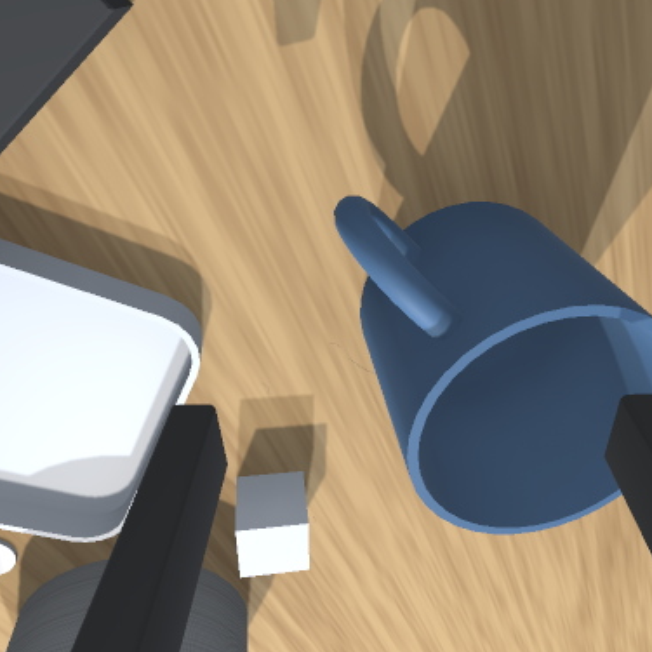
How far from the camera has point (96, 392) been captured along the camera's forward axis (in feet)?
0.71

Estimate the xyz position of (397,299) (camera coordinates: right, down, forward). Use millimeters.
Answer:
(18, -6, 139)

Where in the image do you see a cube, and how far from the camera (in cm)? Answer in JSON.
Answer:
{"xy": [272, 524], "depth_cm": 23.0}

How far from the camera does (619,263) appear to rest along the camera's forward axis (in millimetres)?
218

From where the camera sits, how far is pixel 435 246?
0.18 m

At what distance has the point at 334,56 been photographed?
169 mm

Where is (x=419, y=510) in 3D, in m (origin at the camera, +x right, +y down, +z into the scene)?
(0.046, 0.090, 0.278)

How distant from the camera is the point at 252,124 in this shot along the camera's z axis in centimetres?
17.7

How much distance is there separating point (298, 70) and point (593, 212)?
0.12 m

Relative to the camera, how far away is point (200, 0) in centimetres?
15.8

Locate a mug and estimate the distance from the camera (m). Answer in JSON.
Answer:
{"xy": [520, 392], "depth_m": 0.222}

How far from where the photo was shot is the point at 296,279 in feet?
0.68

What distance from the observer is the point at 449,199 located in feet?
0.64

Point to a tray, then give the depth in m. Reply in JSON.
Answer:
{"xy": [21, 388], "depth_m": 0.212}
